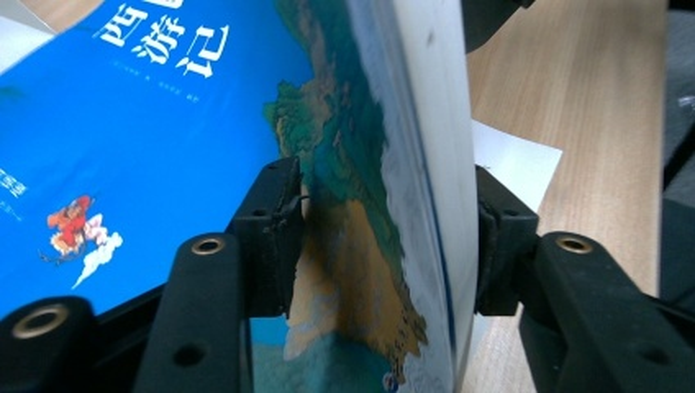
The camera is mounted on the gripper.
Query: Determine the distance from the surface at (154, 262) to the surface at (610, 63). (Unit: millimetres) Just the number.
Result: 236
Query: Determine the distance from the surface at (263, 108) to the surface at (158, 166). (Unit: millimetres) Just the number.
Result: 46
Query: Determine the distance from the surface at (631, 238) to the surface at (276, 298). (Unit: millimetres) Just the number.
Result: 142
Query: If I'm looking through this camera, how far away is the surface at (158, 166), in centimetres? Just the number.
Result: 13.6
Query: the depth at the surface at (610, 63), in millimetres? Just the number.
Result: 188
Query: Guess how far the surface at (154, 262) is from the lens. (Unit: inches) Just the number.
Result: 4.5
